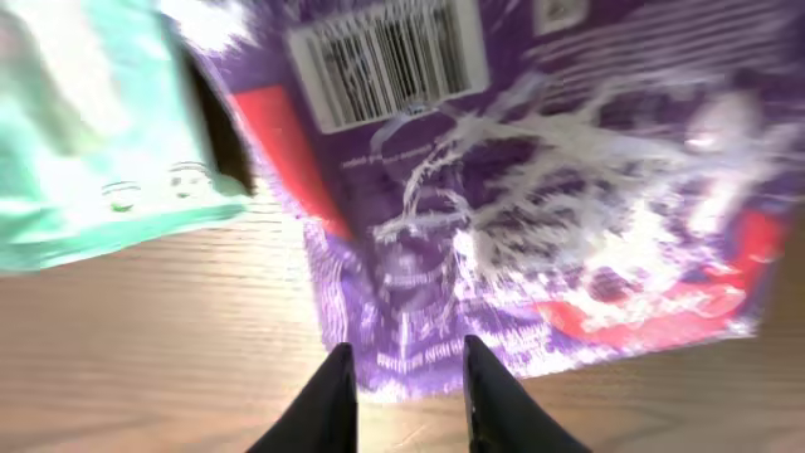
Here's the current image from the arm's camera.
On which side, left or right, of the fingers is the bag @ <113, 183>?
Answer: The bag @ <113, 183>? left.
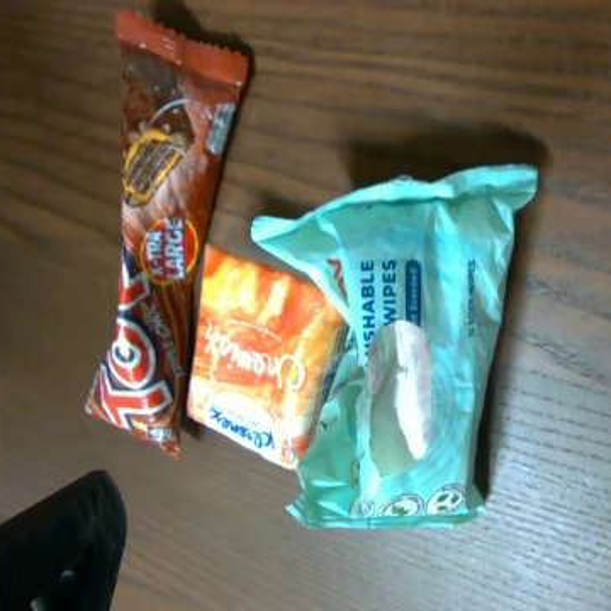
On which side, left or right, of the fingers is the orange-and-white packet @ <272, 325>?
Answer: The orange-and-white packet @ <272, 325>? left.
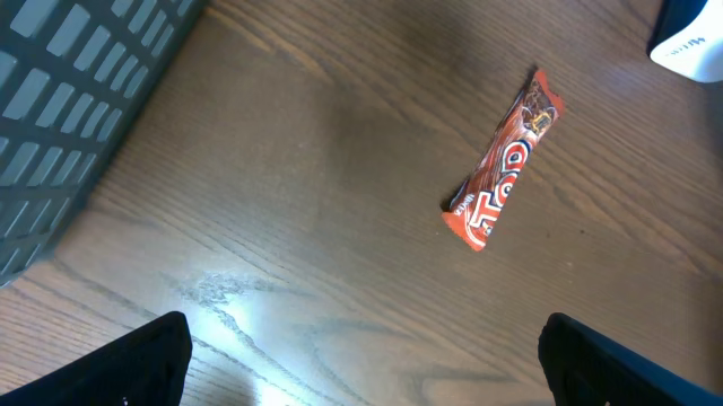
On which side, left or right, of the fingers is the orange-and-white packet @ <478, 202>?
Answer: The orange-and-white packet @ <478, 202>? right.
